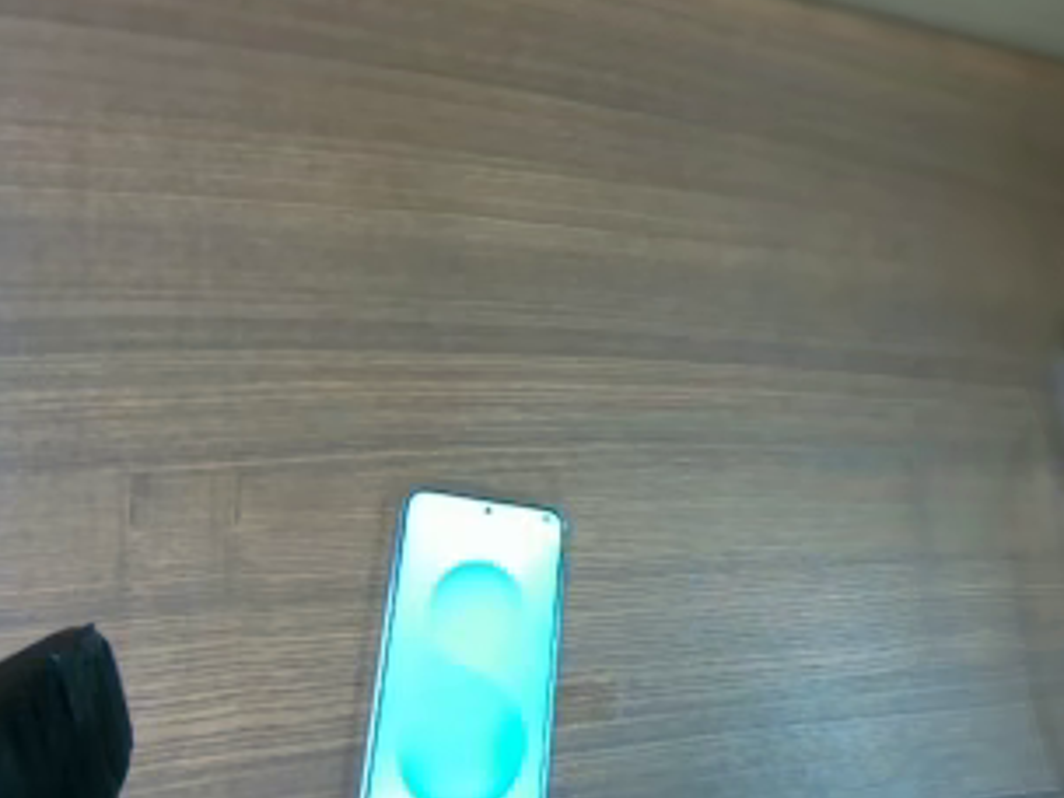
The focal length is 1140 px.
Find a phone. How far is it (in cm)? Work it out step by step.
Pixel: (474, 596)
Edge pixels: (376, 686), (550, 707)
Size in the image = √((550 - 376)² + (707 - 686)²) = 175 px
Actual size ≈ 6.9 cm
Depth = focal length × actual size / size in the image = 1140 × 6.9 / 175 = 44.9 cm
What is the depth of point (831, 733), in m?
0.518
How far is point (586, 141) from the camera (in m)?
0.563
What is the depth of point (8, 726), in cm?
7.8
